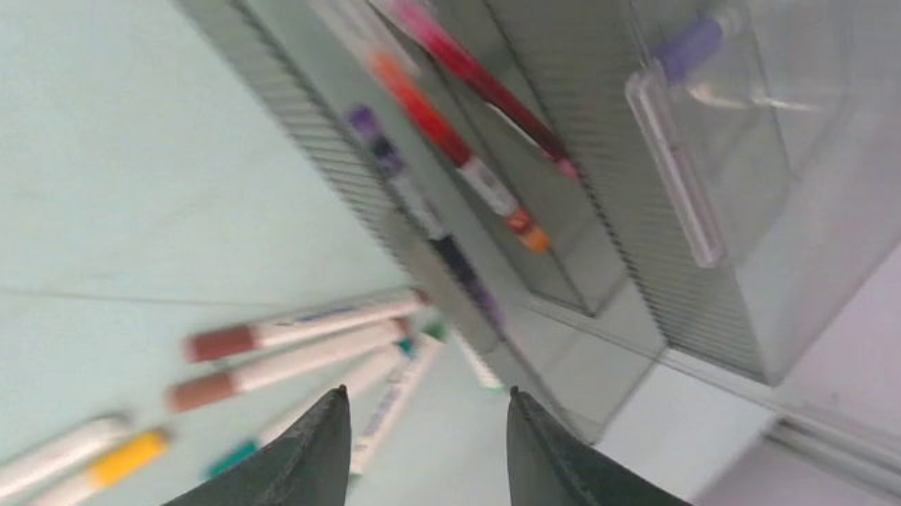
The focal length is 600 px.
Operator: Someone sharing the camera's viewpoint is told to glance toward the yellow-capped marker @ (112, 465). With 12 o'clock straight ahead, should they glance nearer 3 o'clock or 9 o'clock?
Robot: 9 o'clock
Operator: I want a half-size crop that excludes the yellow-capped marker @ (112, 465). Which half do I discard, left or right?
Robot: left
